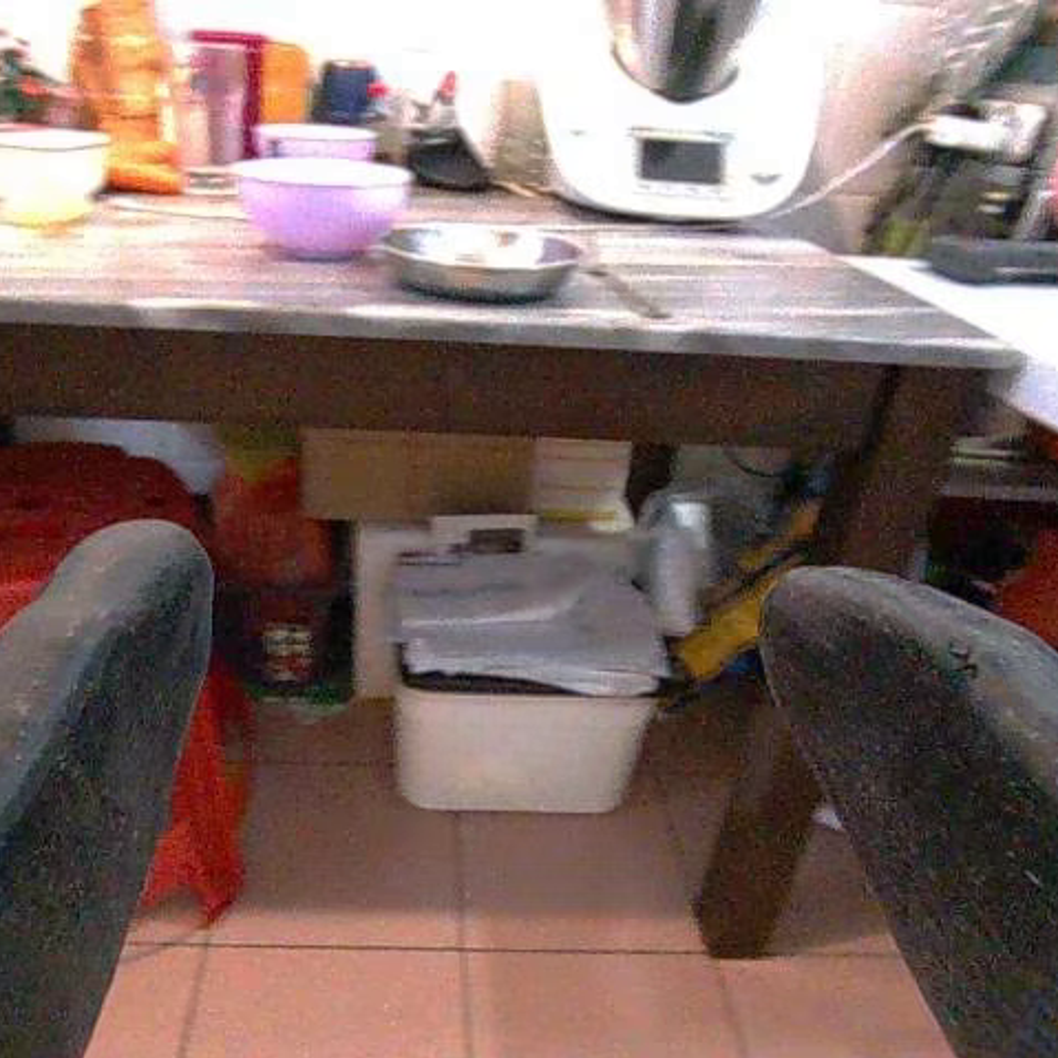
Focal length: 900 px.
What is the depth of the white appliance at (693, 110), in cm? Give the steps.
Physical span ≈ 28.6 cm
Edge pixels: (542, 110), (818, 110)
Span in pixels = 818 - 542 = 276 px
Distance from the camera = focal length × physical span / span in pixels = 900 × 28.6 / 276 = 93.3 cm
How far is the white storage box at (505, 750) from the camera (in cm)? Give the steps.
Physical span ≈ 28.3 cm
Edge pixels: (398, 745), (636, 758)
Span in pixels = √((636 - 398)² + (758 - 745)²) = 238 px
Distance from the camera = focal length × physical span / span in pixels = 900 × 28.3 / 238 = 107.0 cm
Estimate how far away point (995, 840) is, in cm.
6.7
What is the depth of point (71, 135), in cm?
85.9
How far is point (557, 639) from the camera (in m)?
1.03
